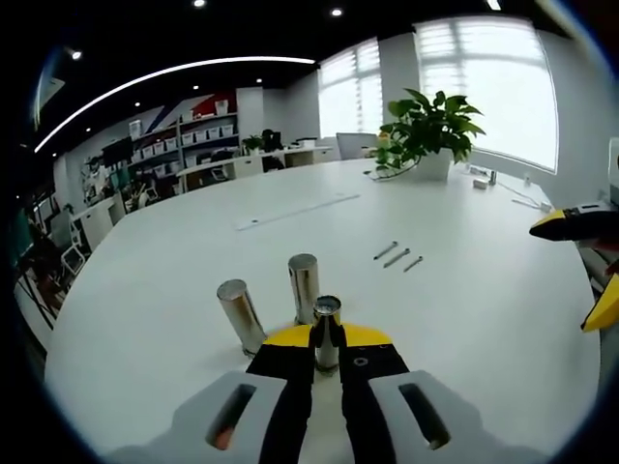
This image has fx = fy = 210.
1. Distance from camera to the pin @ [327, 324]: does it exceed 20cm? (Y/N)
N.
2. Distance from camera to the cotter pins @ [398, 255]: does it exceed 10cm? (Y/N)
Y.
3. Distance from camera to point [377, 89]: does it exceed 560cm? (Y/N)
N.
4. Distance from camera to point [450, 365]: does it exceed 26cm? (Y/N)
N.
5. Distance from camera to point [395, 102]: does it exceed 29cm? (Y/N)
Y.
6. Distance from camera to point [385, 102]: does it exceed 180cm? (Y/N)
Y.
